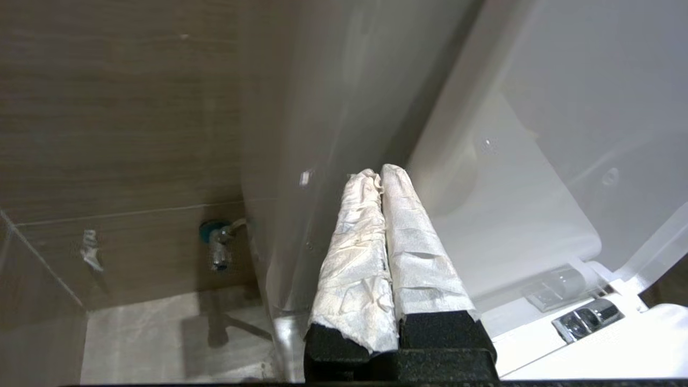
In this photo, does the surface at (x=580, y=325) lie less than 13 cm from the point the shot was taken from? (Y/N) N
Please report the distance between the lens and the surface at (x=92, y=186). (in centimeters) ~44.0 cm
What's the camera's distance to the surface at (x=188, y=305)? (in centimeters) ~69.4 cm
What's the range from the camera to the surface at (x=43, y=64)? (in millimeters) ~322 mm
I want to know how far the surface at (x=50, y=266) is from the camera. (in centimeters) ~52.3 cm
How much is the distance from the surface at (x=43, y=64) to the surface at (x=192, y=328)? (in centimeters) ~51.1 cm
